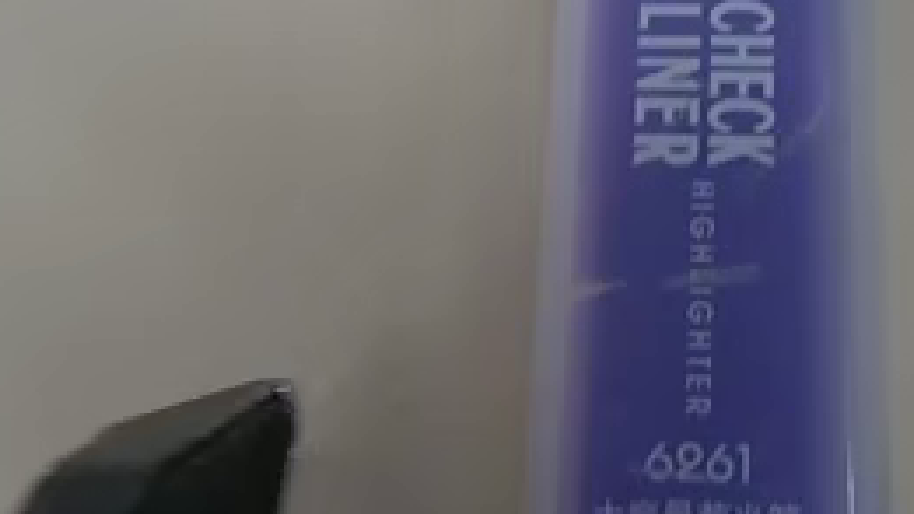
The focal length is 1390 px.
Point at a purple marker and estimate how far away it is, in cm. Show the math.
Position in the image: (719, 183)
Edge pixels: (550, 153), (869, 165)
Span in pixels = sqrt((869 - 550)**2 + (165 - 153)**2) = 319 px
Physical span ~ 2.3 cm
Distance = focal length * physical span / span in pixels = 1390 * 2.3 / 319 = 10.0 cm
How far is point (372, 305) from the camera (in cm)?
10.7
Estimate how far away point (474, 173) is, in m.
0.111
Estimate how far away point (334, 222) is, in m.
0.110
